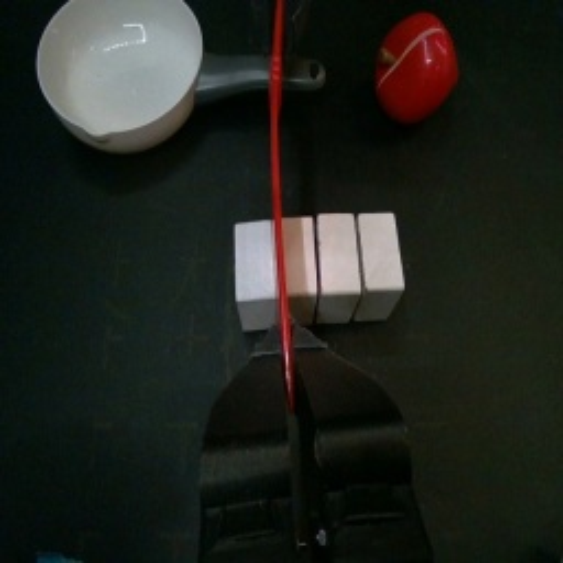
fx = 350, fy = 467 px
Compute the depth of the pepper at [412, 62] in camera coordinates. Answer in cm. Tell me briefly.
Maybe 22.2cm.

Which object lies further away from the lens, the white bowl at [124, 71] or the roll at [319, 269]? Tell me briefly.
The white bowl, I'd say.

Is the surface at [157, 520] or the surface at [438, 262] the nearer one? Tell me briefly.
the surface at [157, 520]

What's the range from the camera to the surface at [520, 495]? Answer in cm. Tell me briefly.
Roughly 18.0cm.

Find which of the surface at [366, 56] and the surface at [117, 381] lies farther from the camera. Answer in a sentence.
I'd go with the surface at [366, 56].

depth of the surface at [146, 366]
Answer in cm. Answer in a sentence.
It's 20.5cm away.

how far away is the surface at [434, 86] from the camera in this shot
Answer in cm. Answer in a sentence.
The surface at [434, 86] sits about 22.6cm away.

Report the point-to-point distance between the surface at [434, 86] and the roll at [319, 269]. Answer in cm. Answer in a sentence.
I'd say 13.0cm.

